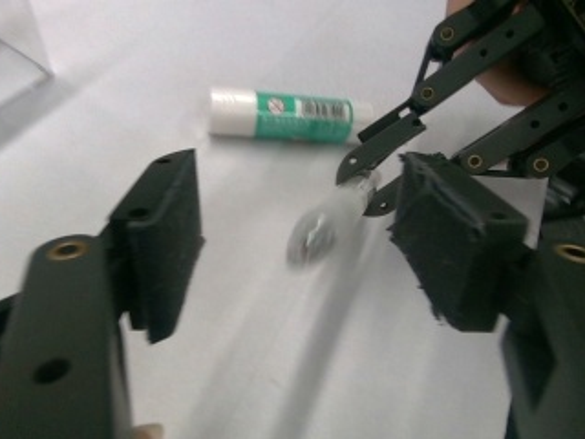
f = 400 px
Does the surface at (55, 189) or the surface at (549, 59) sit farther from the camera?
That would be the surface at (55, 189).

Does the surface at (30, 187) or the surface at (6, 26) sit farther from the camera?
That would be the surface at (6, 26).

Does the surface at (108, 203) or the surface at (443, 227) sit farther from the camera?
That would be the surface at (108, 203).

Please report the distance between the lens and the surface at (436, 167). No need to be exact.
10 cm or so.

